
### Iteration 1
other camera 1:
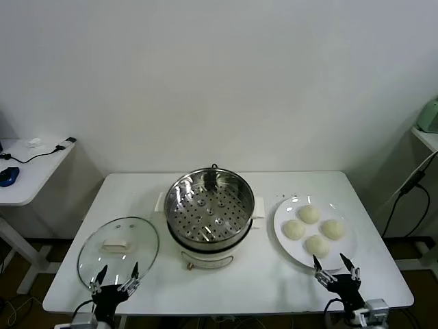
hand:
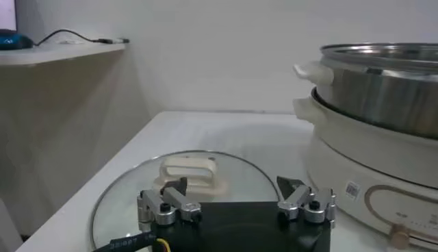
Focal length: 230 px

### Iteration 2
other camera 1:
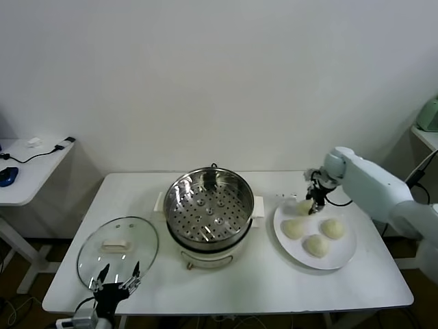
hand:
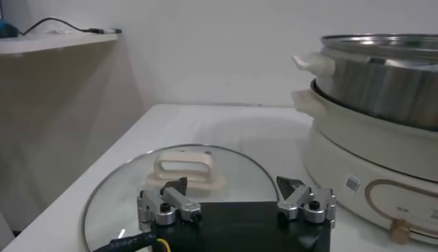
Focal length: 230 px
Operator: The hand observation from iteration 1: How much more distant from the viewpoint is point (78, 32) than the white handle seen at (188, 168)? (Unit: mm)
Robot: Roughly 340 millimeters.
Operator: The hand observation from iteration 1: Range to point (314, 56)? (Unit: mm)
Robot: Maybe 624 millimeters.
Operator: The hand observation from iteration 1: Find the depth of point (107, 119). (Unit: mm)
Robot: The camera is 782 millimeters from point (107, 119).
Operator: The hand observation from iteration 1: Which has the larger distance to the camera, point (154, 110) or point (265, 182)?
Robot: My answer is point (154, 110).
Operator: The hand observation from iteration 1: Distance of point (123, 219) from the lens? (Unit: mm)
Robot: That's 320 millimeters.
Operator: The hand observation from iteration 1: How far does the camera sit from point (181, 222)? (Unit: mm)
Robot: Estimated at 154 millimeters.
